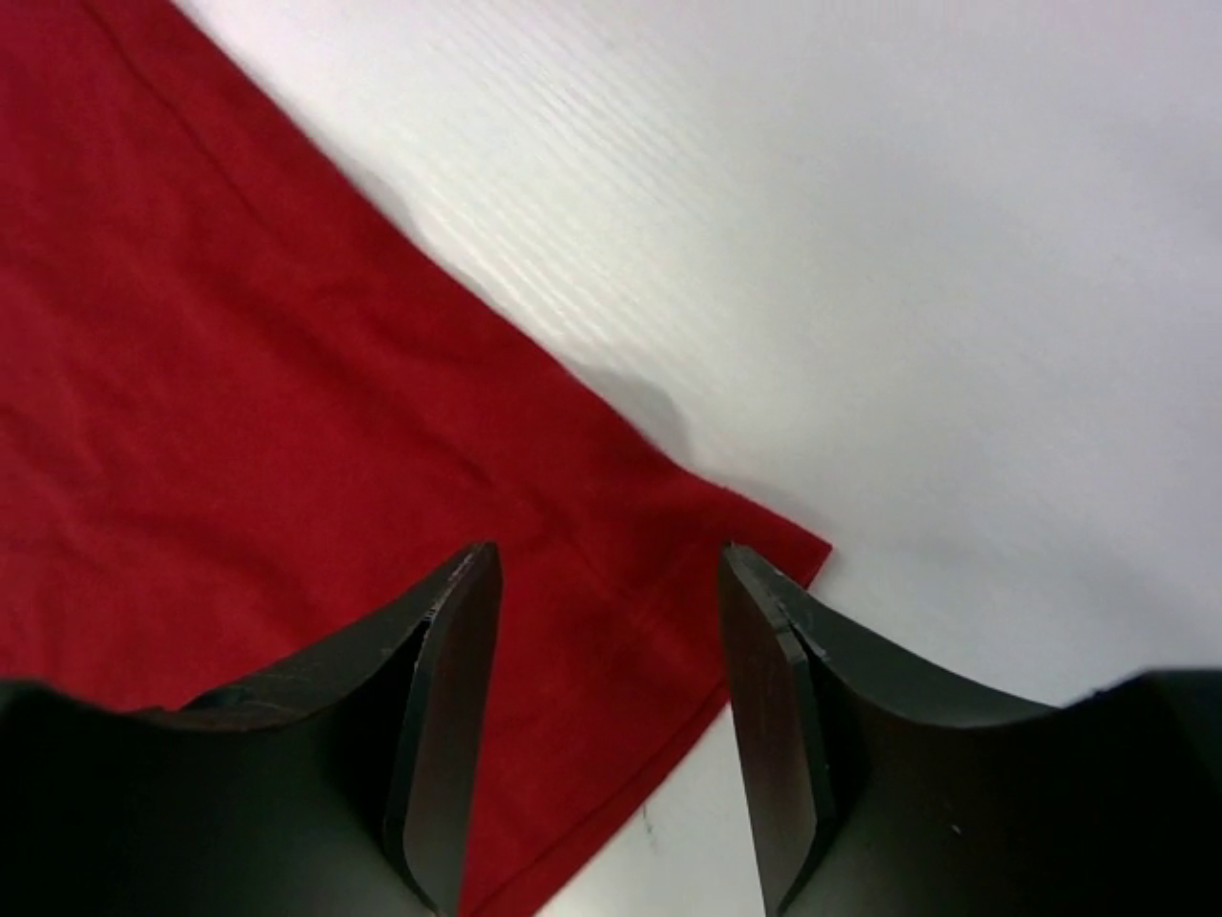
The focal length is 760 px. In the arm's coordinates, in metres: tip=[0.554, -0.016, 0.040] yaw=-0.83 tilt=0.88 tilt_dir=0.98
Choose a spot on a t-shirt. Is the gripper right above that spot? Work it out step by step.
T-shirt: pixel (230, 381)
Spot straight below the gripper: (644, 540)
Error right in the picture ~ -0.124 m
Error up in the picture ~ 0.041 m
Picture right, in the arm's axes = (cos(yaw), sin(yaw)) = (cos(-0.83), sin(-0.83)) = (0.675, -0.738)
Picture up, in the arm's axes = (-sin(yaw), cos(yaw)) = (0.738, 0.675)
Move = error right * picture right + error up * picture up = -0.124 * (0.675, -0.738) + 0.041 * (0.738, 0.675) = (-0.053, 0.119) m
New position = tip + move = (0.554, -0.016) + (-0.053, 0.119) = (0.501, 0.103) m
Distance to move = sqrt((-0.053)**2 + 0.119**2) = 0.130 m
Lined up (within 0.02 m)? 0.130 >= 0.02, so no
